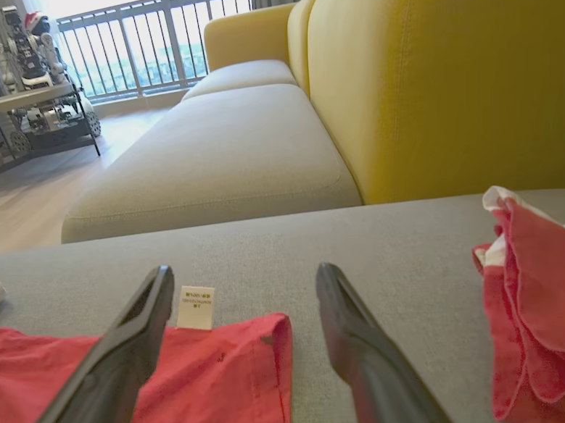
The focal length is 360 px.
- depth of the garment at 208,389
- 20.9 cm
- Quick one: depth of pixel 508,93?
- 51.1 cm
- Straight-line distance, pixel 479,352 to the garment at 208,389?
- 17.1 cm
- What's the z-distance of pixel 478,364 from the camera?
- 22.4 cm
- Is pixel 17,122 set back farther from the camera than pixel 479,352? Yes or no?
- Yes
